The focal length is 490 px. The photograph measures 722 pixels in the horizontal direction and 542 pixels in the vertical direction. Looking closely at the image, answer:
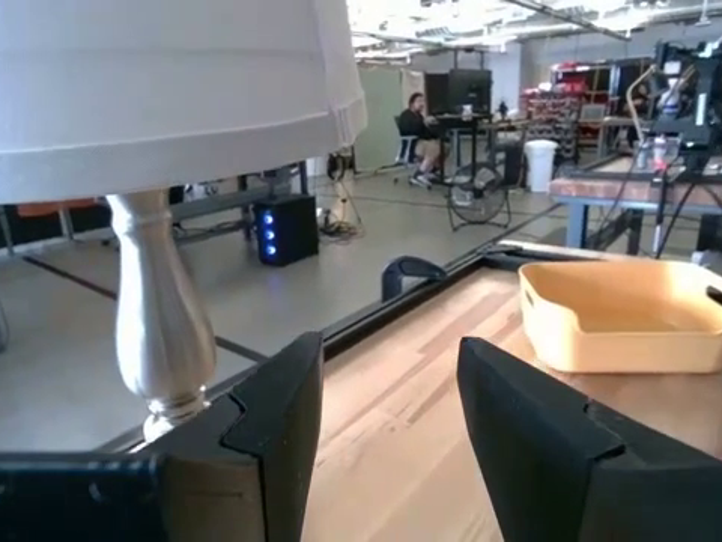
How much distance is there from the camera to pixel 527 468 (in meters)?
0.07

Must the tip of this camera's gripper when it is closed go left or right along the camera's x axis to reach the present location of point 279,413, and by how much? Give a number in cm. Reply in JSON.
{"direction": "left", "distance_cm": 2.1}

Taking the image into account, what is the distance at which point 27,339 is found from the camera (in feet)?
8.67

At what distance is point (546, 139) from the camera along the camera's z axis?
4790 millimetres

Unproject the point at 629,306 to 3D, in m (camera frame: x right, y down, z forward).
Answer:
(0.324, 0.043, 0.588)

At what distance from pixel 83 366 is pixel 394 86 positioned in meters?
4.17

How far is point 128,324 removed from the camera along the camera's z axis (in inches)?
10.98

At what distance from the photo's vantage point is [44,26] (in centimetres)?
14.4

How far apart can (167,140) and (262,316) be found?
8.996 feet

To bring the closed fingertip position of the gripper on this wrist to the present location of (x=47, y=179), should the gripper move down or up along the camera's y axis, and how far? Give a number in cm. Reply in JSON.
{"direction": "up", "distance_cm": 4.9}

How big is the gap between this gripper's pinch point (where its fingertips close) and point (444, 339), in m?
0.49

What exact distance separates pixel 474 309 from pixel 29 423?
199.9 centimetres

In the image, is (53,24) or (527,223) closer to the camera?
(53,24)

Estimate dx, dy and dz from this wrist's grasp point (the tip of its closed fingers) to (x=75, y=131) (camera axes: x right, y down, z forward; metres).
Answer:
(-0.098, -0.064, 0.042)

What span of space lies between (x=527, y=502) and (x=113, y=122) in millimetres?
155

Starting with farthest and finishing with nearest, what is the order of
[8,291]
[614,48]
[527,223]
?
[614,48] > [527,223] > [8,291]

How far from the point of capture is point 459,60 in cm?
499.9

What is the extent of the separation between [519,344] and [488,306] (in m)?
0.12

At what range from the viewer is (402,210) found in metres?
4.99

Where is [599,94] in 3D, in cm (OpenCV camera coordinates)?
(222.7, -165.1, 455.4)

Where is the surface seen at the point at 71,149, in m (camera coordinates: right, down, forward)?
(-0.091, -0.038, 0.151)

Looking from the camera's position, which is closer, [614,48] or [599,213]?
[599,213]

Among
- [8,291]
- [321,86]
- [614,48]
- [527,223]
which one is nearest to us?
[321,86]

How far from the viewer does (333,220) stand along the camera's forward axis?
4.58 metres

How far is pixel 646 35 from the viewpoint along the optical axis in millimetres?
4486

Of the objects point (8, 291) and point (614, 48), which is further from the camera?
point (614, 48)

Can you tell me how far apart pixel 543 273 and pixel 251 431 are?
570mm
